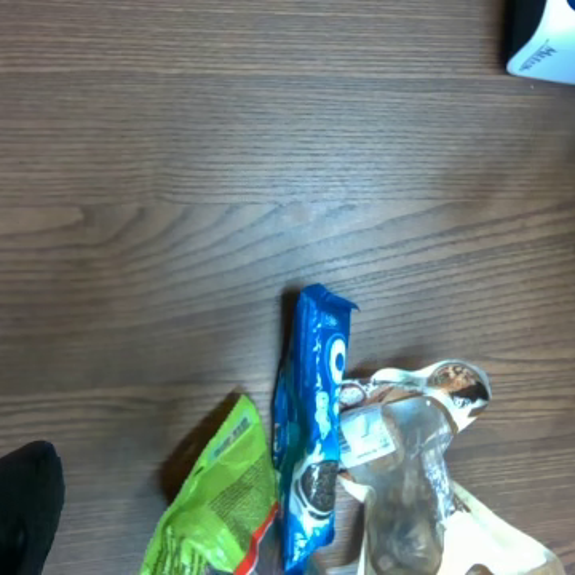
side-to-side offset of the green packet located at (x=218, y=532) from fingertips
Left by 2.5 inches
How much space is there between your fingertips and the blue packet located at (x=305, y=406)?
9.6 inches
wrist view, fingers at the green packet located at (x=218, y=532), up or down?
Down
How far must the jaws travel forward to reach the level of the green packet located at (x=218, y=532)?
5.5 inches
